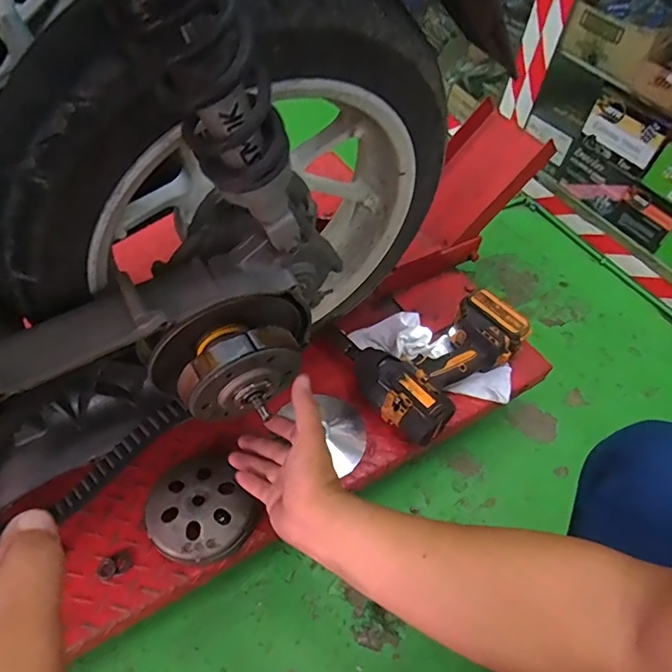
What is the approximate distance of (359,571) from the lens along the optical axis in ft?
1.214

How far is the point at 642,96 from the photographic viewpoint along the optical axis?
96.7 centimetres

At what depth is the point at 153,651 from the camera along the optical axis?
0.620 metres

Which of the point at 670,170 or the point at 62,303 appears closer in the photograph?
the point at 62,303

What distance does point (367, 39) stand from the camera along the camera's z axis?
0.402m

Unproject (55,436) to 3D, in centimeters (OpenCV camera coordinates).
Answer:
(-29.5, 10.7, 50.2)

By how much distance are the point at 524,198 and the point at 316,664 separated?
116.7cm

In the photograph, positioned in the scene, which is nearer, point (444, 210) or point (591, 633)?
point (591, 633)

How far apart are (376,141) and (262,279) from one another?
224 mm

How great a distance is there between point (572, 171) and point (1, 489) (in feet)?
4.089

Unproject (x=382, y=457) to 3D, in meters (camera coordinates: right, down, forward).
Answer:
(0.066, 0.172, 0.663)

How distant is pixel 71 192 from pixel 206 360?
0.530 ft

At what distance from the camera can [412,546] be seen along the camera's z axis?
1.187ft

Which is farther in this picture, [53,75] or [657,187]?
[657,187]

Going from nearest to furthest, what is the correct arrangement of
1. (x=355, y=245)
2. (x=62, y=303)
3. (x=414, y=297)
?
(x=62, y=303), (x=355, y=245), (x=414, y=297)

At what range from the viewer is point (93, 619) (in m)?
0.526

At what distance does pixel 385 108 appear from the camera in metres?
0.474

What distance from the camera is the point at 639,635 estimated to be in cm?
28.0

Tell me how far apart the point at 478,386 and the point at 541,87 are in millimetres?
882

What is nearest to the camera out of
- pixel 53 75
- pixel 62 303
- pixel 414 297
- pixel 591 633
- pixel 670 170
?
pixel 591 633

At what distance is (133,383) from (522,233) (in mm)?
1027

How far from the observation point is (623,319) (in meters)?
1.048

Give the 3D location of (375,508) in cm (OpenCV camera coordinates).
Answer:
(3.3, 14.6, 39.5)
